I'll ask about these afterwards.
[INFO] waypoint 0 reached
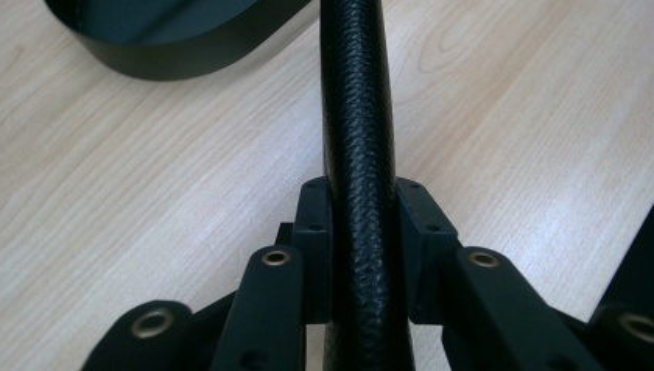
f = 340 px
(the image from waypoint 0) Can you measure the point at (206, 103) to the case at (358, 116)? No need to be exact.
0.14m or so.

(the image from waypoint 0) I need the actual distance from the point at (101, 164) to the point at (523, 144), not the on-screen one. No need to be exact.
Roughly 0.24m in a straight line.

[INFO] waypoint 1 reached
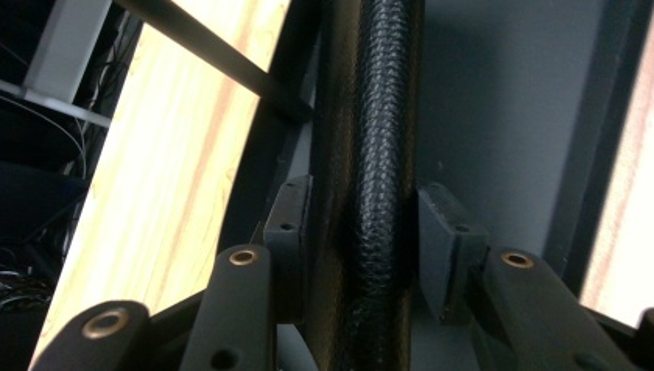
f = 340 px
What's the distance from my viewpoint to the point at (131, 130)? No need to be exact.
That's 0.30m.

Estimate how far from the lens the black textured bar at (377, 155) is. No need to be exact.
I'd say 0.09m.

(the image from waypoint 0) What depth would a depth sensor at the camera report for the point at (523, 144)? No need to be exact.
It's about 0.19m away.

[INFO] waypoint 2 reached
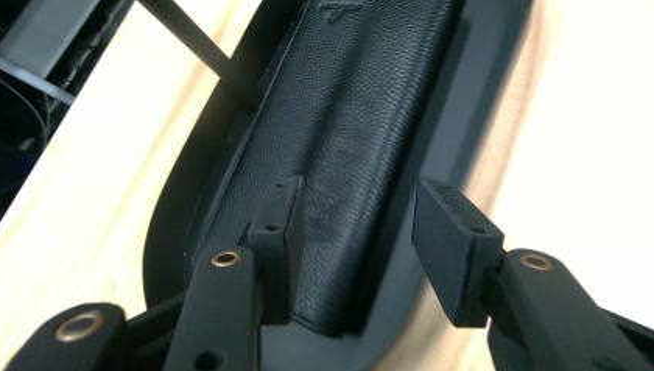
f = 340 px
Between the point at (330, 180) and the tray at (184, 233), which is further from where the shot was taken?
The tray at (184, 233), I'd say.

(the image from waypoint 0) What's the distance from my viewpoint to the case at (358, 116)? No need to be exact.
Depth: 0.10m.

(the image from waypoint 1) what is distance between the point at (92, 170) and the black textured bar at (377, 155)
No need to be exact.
I'd say 1.76m.

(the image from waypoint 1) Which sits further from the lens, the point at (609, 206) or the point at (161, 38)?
The point at (161, 38) is farther.

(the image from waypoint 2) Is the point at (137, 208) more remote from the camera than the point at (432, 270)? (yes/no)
Yes

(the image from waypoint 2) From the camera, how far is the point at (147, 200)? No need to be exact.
I'd say 0.25m.

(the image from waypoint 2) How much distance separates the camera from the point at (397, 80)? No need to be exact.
About 0.17m.

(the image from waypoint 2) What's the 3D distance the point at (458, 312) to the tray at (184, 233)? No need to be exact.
About 0.18m apart.

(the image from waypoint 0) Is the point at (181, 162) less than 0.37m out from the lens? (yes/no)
Yes

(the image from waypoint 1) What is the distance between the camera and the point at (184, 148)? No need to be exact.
The depth is 0.26m.

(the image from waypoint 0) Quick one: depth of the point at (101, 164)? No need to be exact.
Approximately 0.19m.

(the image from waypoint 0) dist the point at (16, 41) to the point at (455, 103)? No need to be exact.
Just about 0.29m.

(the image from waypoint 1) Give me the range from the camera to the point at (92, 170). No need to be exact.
Somewhere near 1.50m.

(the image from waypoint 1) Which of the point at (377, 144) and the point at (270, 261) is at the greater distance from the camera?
The point at (377, 144), it's more distant.

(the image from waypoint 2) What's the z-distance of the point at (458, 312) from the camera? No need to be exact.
Around 0.08m.

